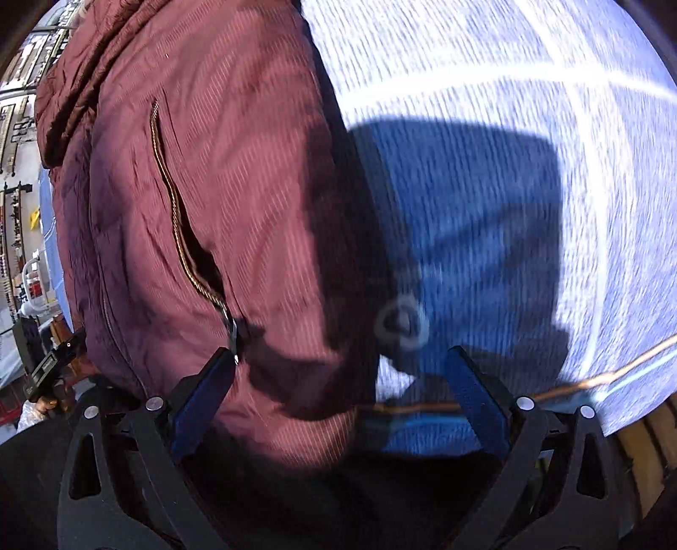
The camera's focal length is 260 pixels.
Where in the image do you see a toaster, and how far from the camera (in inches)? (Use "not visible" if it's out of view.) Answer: not visible
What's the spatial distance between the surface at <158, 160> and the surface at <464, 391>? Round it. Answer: 8 inches.
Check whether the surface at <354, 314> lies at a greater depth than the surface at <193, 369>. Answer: No.
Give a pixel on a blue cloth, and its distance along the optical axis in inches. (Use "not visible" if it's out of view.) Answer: <487, 169>, 3 inches
